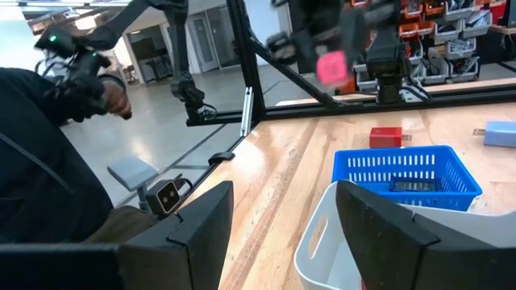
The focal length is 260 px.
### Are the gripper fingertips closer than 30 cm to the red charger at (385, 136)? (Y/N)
N.

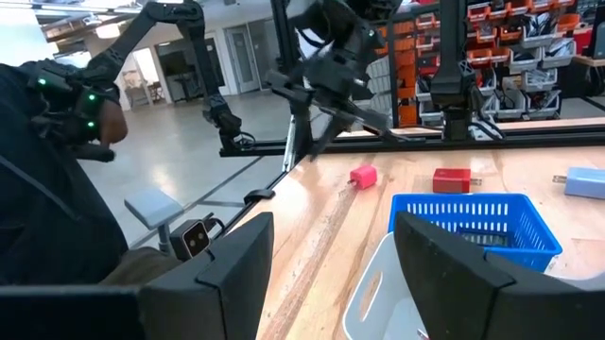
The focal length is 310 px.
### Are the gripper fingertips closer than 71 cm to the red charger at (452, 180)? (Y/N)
Y.

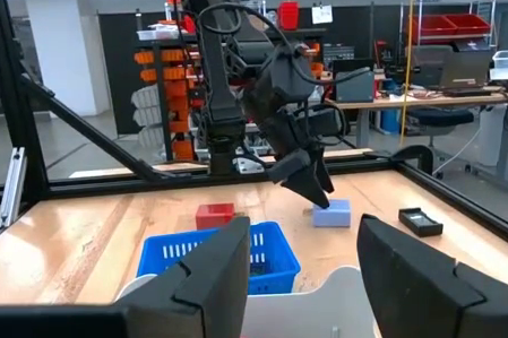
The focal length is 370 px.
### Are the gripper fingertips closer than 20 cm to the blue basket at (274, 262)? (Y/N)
N.

